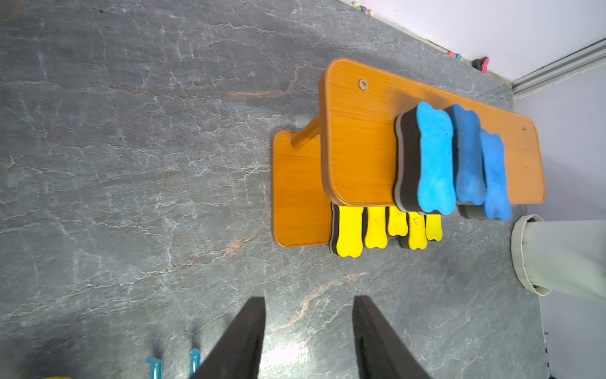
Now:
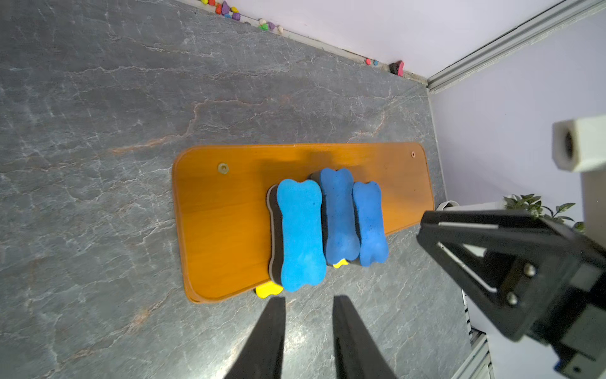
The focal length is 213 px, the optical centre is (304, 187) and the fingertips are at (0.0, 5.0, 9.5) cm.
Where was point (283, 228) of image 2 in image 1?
[421, 146]
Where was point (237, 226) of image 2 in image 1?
[369, 142]
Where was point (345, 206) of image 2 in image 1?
[473, 147]
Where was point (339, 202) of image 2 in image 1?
[468, 141]
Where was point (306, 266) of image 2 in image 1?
[438, 192]
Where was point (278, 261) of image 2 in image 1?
[411, 180]
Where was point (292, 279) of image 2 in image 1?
[426, 199]
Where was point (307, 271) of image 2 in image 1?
[438, 197]
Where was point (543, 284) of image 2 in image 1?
out of view
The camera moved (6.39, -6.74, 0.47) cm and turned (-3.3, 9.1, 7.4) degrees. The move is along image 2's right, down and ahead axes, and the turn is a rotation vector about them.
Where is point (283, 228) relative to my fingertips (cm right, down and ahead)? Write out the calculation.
In image 1: (421, 146)
Lens distortion: small
Without the rotation = (421, 146) rotated by (3.3, -9.1, -7.4) degrees = (375, 124)
Parallax in y = 124 − 228 = -104 px
Pixels from centre = 124 − 187 = -63 px
Depth = (focal length × move down − pixels from centre × move ahead) / parallax = (213 × (-6.74) − (-63) × 0.47) / (-104) = (-1435.62 − (-29.61)) / (-104) = -1406.01 / (-104) = 13.5 cm
Right of the camera ≈ -1.4 cm
Down from the camera ≈ 2.4 cm
From the fingertips = (right, down, depth) − fingertips = (-1.4, 2.4, 13.5) − (0.0, 5.0, 9.5) = (-1.4, -2.6, 4.0) cm
Between the fingers? no
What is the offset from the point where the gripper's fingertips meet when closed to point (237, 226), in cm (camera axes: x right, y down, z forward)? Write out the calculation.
In image 1: (369, 142)
Lens distortion: small
Without the rotation = (369, 142) rotated by (3.3, -9.1, -7.4) degrees = (327, 125)
Parallax in y = 125 − 226 = -101 px
Pixels from centre = 125 − 187 = -62 px
Depth = (focal length × move down − pixels from centre × move ahead) / parallax = (213 × (-6.74) − (-62) × 0.47) / (-101) = (-1435.62 − (-29.14)) / (-101) = -1406.48 / (-101) = 13.9 cm
Right of the camera ≈ -4.5 cm
Down from the camera ≈ 2.4 cm
From the fingertips = (right, down, depth) − fingertips = (-4.5, 2.4, 13.9) − (0.0, 5.0, 9.5) = (-4.5, -2.6, 4.4) cm
Between the fingers? no
